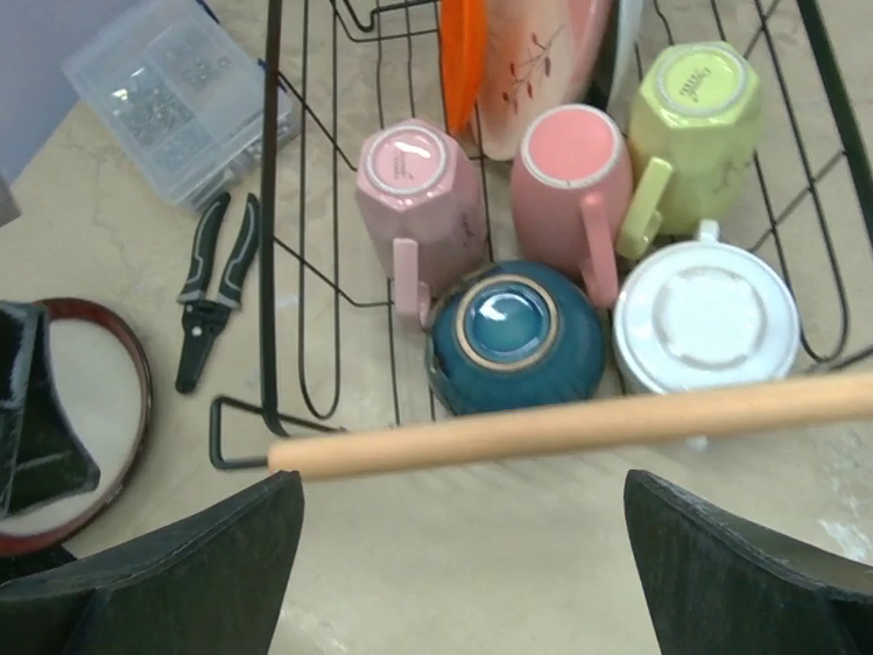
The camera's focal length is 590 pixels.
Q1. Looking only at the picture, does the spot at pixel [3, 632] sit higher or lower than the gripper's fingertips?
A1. The spot at pixel [3, 632] is lower in the picture.

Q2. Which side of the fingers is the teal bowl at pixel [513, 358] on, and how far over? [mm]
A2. 29 mm right.

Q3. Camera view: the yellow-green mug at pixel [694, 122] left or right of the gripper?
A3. right

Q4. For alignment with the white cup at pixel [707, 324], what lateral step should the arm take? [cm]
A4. 14.4 cm right, more or less.

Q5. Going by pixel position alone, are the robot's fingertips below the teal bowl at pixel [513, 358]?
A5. Yes.

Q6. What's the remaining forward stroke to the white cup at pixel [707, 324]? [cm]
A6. I'd say 17.6 cm.

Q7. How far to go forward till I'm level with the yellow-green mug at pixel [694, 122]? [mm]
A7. Something like 231 mm.

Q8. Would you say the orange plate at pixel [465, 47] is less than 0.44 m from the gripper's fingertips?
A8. yes

